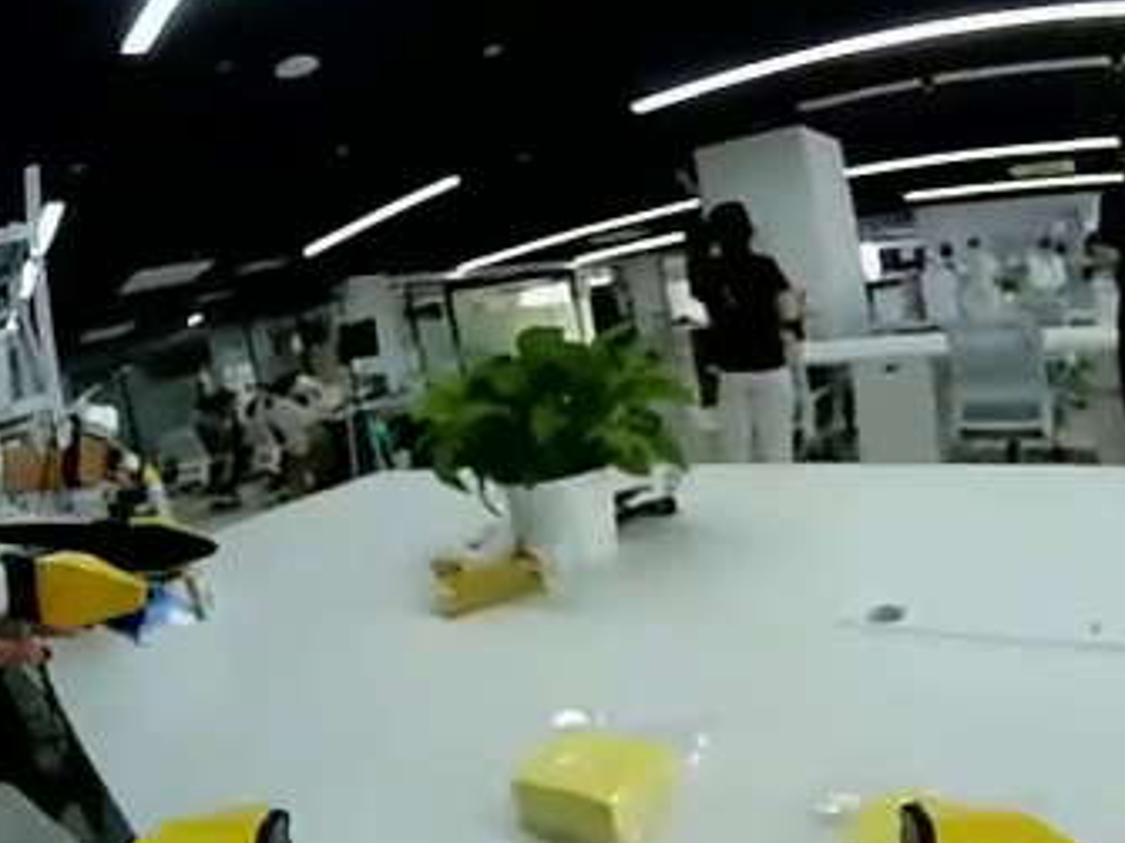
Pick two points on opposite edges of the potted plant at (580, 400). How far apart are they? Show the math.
Real size ≈ 27.0 cm
Opposite edges: (504, 491), (634, 337)
Size in the image = √((634 − 504)² + (491 − 337)²) = 202 px
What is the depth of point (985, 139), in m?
4.959
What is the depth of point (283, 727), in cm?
63.0
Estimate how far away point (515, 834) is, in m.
0.444
